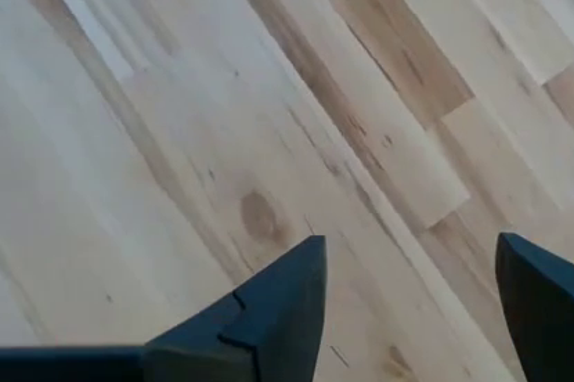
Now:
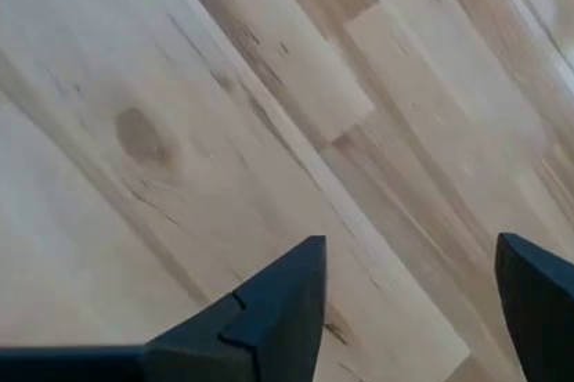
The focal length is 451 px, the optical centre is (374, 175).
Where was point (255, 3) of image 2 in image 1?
[363, 99]
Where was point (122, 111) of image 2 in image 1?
[246, 194]
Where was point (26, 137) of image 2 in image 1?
[168, 216]
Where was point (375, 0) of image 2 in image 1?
[471, 95]
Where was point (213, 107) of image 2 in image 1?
[324, 192]
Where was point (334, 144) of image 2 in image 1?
[431, 230]
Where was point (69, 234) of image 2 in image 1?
[195, 305]
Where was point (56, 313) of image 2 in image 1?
hidden
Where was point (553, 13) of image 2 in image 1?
out of view
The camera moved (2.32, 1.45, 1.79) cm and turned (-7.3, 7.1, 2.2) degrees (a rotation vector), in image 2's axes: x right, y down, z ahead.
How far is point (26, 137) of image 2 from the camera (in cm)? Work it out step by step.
In image 1: (168, 216)
Lens distortion: small
With the camera's turn undone = (168, 216) rotated by (7.3, -7.1, -2.2) degrees = (98, 169)
Disparity in x = 98 − 26 = 72 px
Pixels from centre = 98 − 374 = -276 px
Depth = (focal length × move right − pixels from centre × move ahead) ÷ disparity = (451 × 2.32 − (-276) × 1.79) ÷ 72 = (1046.32 − (-494.04)) ÷ 72 = 1540.36 ÷ 72 = 21.4 cm
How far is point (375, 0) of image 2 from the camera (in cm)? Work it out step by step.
In image 1: (471, 95)
Lens distortion: small
With the camera's turn undone = (471, 95) rotated by (7.3, -7.1, -2.2) degrees = (412, 33)
Disparity in x = 412 − 375 = 37 px
Pixels from centre = 412 − 374 = 38 px
Depth = (focal length × move right − pixels from centre × move ahead) ÷ disparity = (451 × 2.32 − 38 × 1.79) ÷ 37 = (1046.32 − 68.02) ÷ 37 = 978.3 ÷ 37 = 26.4 cm
